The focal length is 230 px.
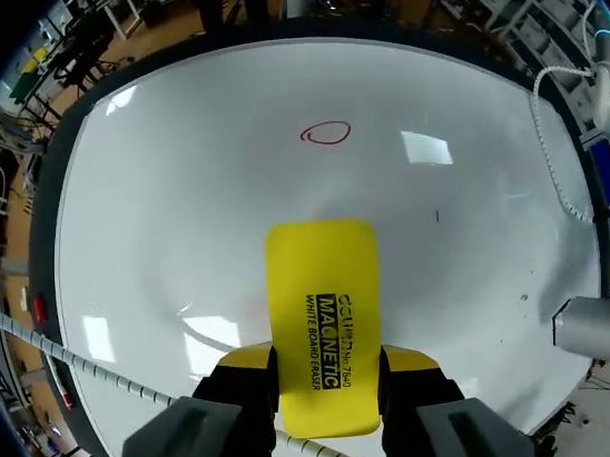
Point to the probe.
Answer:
(607, 331)

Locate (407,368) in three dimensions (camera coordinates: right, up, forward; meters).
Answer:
(0.036, -0.051, 0.068)

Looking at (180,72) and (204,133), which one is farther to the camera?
(180,72)

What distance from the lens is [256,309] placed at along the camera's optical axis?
0.164 metres

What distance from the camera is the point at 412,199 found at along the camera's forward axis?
179 mm

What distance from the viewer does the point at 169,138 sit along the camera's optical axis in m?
0.197

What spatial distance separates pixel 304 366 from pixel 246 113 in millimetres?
208

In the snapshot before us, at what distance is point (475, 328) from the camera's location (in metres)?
0.156

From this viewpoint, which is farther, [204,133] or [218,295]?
[204,133]

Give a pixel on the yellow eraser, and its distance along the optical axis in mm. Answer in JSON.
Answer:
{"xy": [320, 325], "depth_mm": 87}

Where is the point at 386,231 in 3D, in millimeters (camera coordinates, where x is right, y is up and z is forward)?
(63, -2, 175)

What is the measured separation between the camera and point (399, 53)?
0.711ft

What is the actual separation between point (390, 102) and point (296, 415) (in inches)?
10.11

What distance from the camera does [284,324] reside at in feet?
0.290

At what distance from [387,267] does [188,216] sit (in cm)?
16.6

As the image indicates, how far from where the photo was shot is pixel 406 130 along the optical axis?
19.3 centimetres

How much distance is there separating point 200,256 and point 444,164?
0.228 metres

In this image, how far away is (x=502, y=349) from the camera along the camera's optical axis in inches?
5.85
